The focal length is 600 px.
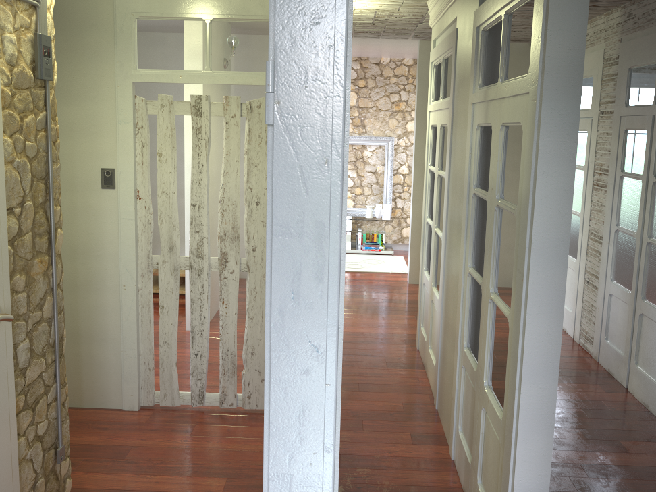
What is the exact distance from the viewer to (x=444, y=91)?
4.40m

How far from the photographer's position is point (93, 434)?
3.82 meters

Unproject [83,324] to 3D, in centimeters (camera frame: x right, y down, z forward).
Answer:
(-163, 52, 404)

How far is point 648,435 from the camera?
3.96 meters

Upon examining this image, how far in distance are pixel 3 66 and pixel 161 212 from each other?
179cm

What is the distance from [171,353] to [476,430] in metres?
2.10

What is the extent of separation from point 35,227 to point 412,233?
5.45 m

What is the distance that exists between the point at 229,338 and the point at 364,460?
117cm

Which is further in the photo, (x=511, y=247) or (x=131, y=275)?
(x=511, y=247)

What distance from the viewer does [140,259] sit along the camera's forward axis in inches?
156

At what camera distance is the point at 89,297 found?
400cm

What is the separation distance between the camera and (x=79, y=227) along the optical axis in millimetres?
3910

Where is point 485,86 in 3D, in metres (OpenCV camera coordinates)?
(0.81, -0.82, 3.02)

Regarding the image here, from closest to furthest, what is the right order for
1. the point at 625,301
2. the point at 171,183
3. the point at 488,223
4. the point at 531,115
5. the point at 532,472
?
the point at 531,115 < the point at 532,472 < the point at 488,223 < the point at 171,183 < the point at 625,301

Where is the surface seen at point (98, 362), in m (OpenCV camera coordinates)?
(-1.54, 0.78, 4.09)

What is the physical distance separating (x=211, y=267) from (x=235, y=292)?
228 millimetres

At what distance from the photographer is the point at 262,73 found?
12.0ft

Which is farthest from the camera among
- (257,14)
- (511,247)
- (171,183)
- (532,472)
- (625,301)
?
(511,247)

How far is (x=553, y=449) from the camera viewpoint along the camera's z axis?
3.76 m

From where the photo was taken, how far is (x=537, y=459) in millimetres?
2339

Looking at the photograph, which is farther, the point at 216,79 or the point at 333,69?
the point at 216,79

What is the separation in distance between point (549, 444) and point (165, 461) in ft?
7.25
